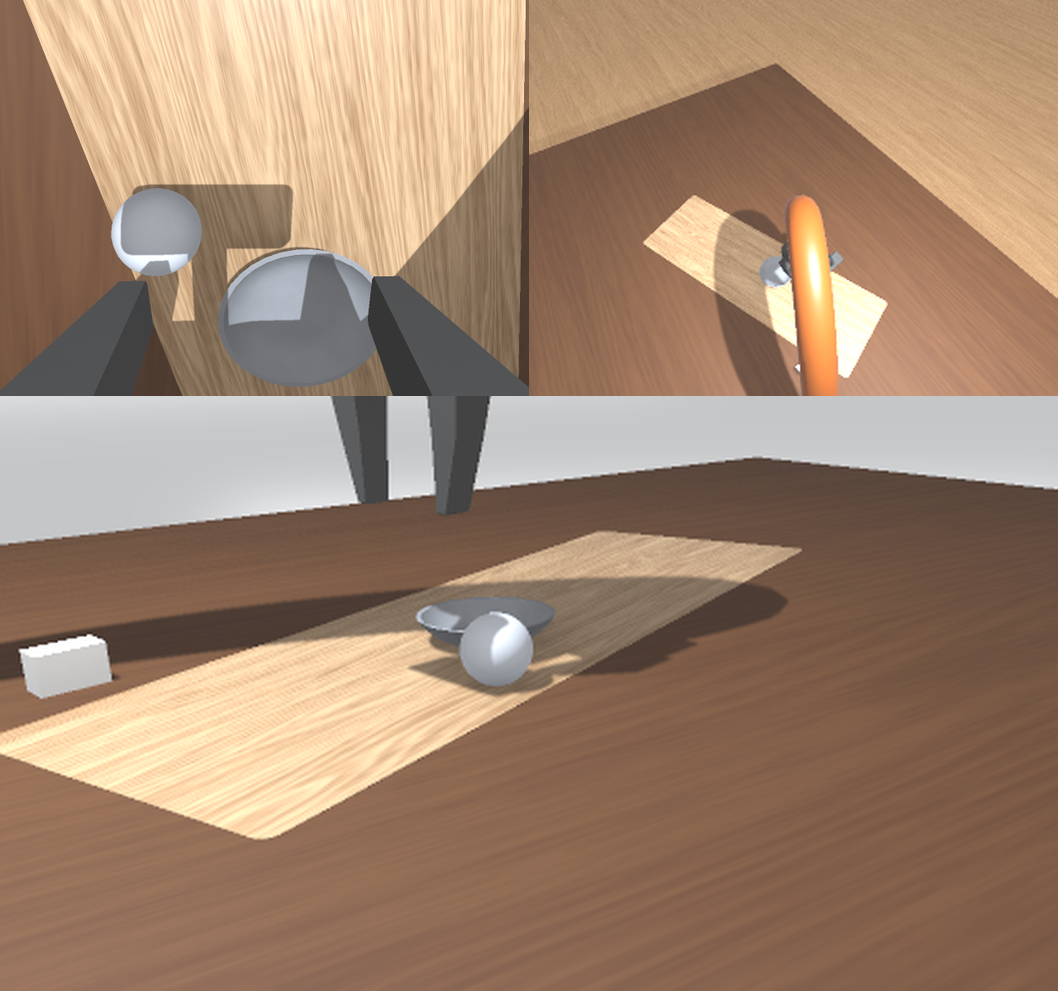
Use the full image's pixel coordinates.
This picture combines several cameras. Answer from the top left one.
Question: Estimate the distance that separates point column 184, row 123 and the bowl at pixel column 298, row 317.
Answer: 131 mm

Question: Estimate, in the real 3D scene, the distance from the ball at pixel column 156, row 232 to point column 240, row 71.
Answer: 84 mm

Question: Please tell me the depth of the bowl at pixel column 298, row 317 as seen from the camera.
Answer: 245 mm

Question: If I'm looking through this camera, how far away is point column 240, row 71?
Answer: 195 mm

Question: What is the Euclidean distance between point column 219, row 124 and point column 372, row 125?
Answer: 76 mm

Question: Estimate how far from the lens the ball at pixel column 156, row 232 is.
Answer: 181 mm

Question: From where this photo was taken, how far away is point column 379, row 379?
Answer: 270 mm

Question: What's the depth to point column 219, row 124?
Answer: 204 mm

